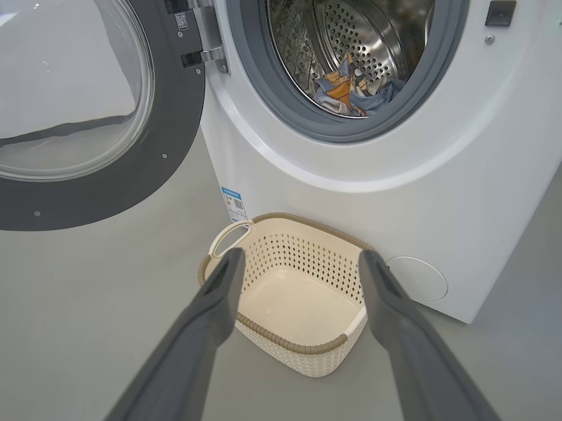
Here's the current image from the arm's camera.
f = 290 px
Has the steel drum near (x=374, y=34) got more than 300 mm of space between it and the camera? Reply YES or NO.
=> YES
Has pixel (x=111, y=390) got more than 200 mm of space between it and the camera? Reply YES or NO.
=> YES
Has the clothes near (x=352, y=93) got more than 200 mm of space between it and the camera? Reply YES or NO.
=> YES
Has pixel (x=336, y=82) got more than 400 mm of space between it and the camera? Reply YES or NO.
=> YES
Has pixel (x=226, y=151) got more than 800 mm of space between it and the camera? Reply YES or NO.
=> NO
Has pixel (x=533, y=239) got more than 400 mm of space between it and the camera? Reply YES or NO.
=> YES
